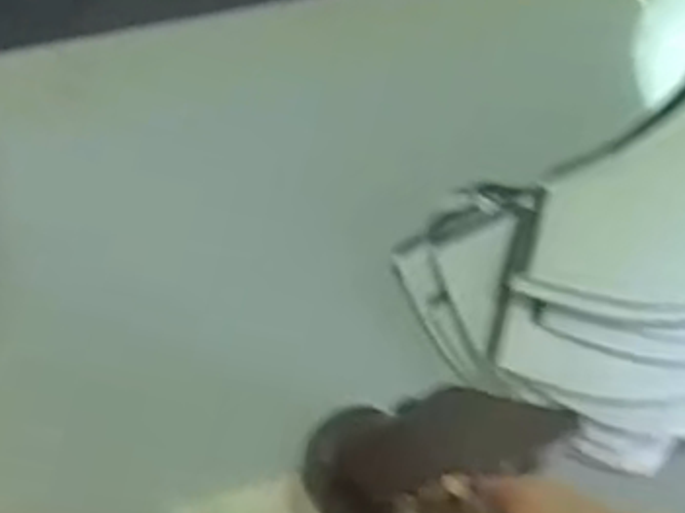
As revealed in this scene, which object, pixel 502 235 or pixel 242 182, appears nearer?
pixel 502 235

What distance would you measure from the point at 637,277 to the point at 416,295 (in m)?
0.061

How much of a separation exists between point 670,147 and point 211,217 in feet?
0.448

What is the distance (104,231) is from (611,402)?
0.154m

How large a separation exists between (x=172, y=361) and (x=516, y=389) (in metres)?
0.104

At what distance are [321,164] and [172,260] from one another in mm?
52

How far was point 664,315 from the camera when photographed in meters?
0.325

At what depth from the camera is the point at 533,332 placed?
333 millimetres

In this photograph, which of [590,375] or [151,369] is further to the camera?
[151,369]

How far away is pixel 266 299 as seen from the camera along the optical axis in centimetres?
38.3

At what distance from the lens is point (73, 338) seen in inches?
14.80

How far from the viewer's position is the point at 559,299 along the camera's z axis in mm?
330

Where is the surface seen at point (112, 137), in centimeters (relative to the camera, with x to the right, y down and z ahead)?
(-6.7, -3.5, 38.0)

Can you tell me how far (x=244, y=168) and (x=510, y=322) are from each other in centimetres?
9.9

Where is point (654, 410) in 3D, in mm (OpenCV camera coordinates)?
(81, 40, 329)

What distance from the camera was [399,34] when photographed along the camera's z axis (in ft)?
1.261

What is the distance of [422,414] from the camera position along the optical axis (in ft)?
0.986

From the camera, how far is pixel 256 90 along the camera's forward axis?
38.5 centimetres

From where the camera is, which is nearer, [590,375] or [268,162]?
[590,375]

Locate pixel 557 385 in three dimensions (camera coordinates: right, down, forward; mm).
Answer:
(56, 34, 331)

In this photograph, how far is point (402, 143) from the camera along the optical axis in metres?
0.383
